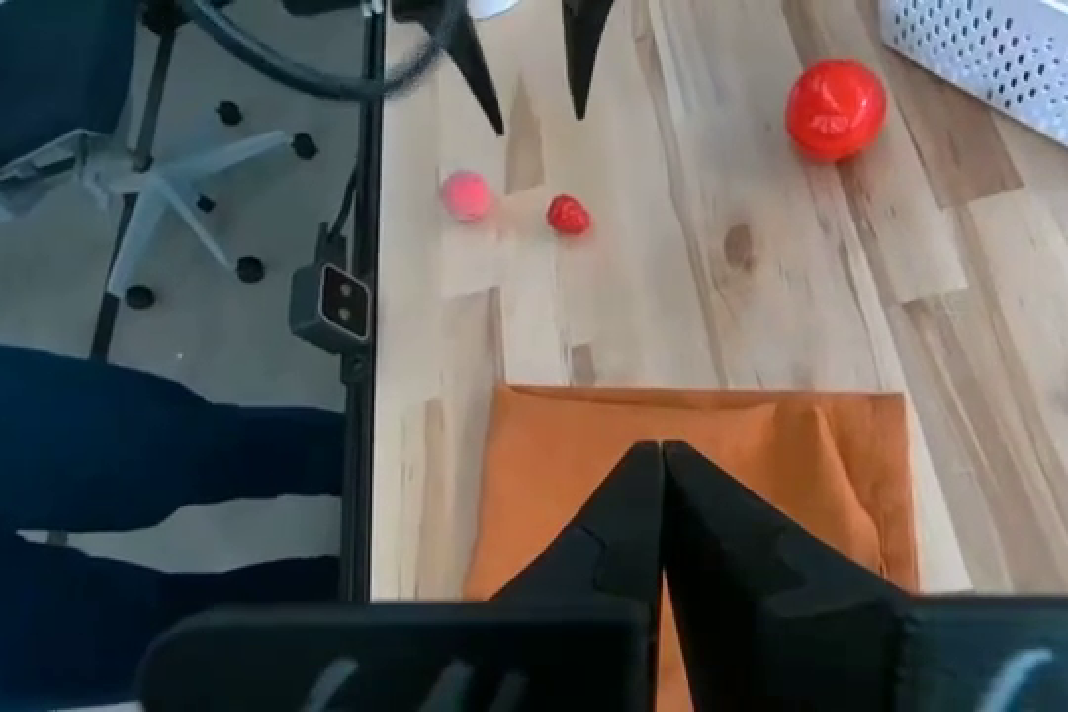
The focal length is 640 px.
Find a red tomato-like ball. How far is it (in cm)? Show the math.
Position in the image: (837, 105)
Endpoints: (836, 62), (836, 161)
Apparent size = 161 - 62 = 99 px
Physical size ≈ 5.3 cm
Distance from the camera = focal length · physical size / apparent size = 640 · 5.3 / 99 = 34.3 cm
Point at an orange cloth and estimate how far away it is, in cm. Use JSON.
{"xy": [811, 445], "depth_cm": 31.5}
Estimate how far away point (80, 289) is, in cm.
195.5
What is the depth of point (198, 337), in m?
1.73
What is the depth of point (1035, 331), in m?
0.32
